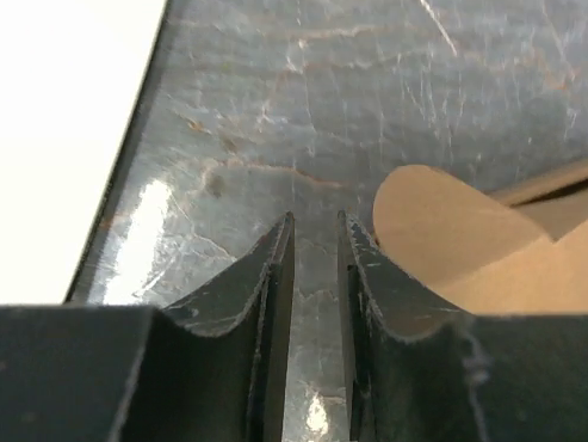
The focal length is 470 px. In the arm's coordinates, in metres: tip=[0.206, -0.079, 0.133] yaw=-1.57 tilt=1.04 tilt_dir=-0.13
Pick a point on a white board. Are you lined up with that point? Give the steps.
White board: pixel (28, 94)
Going straight down, the gripper lands at: (270, 231)
Gap right in the picture ≈ -0.127 m
Gap up in the picture ≈ 0.069 m
Picture right, in the arm's axes = (cos(yaw), sin(yaw)) = (cos(-1.57), sin(-1.57)) = (0.001, -1.000)
Picture up, in the arm's axes = (-sin(yaw), cos(yaw)) = (1.000, 0.001)
Move = gap right * picture right + gap up * picture up = -0.127 * (0.001, -1.000) + 0.069 * (1.000, 0.001) = (0.069, 0.127) m
Target = tip + move = (0.206, -0.079) + (0.069, 0.127) = (0.275, 0.048) m
Length of the move = sqrt(0.069^2 + 0.127^2) = 0.145 m
Lined up (within 0.02 m)? 0.145 >= 0.02, so no
